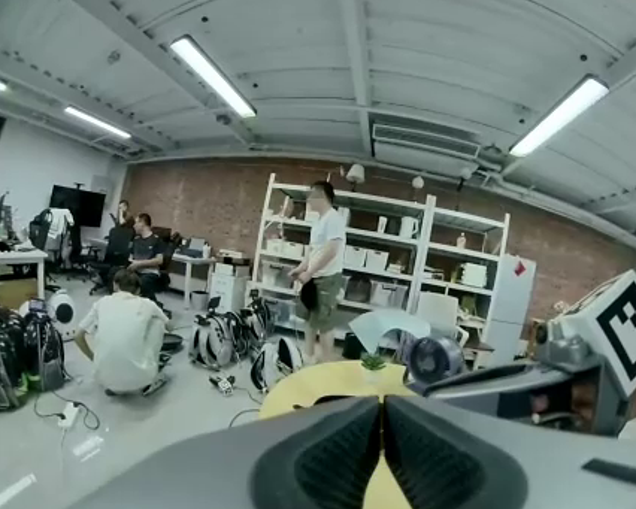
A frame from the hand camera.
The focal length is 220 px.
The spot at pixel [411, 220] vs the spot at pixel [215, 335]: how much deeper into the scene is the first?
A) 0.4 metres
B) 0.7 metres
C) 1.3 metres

B

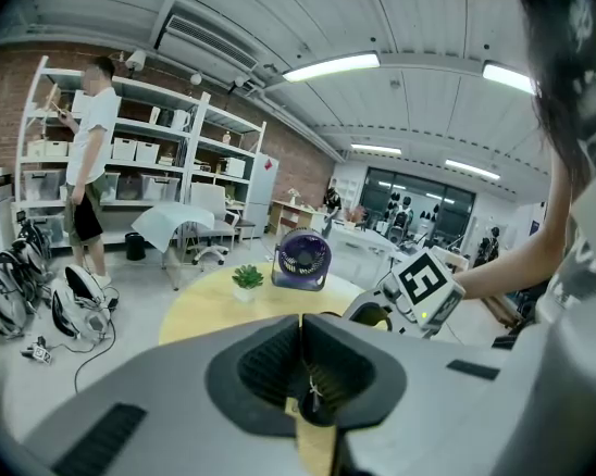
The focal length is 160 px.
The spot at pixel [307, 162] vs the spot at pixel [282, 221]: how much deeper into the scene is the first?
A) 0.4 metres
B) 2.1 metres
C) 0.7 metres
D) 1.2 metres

C

